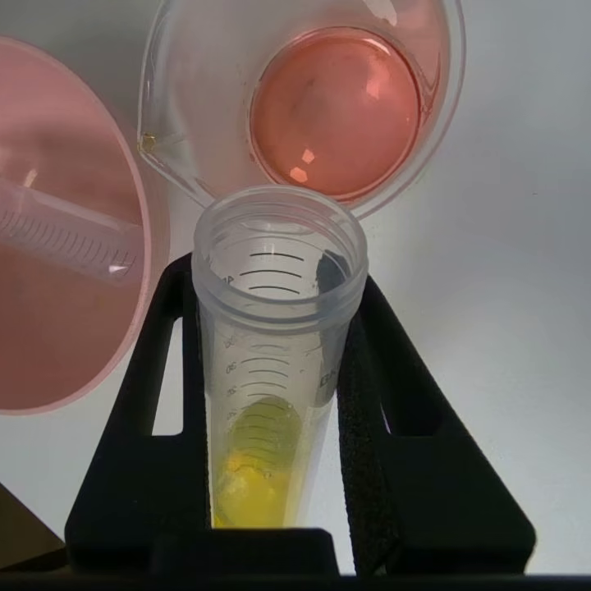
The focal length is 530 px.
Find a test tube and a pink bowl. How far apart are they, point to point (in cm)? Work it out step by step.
Test tube: pixel (85, 240), depth ~ 23.4 cm
Pink bowl: pixel (5, 327), depth ~ 26.8 cm
Gap in the image plane ~ 6.4 cm
Depth gap = 26.8 - 23.4 = 3.4 cm
Distance = sqrt(gap in the image plane**2 + depth gap**2) = sqrt(6.4**2 + 3.4**2) = 7.2 cm
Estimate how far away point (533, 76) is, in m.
0.209
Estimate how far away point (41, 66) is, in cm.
19.3
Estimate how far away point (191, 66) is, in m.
0.246
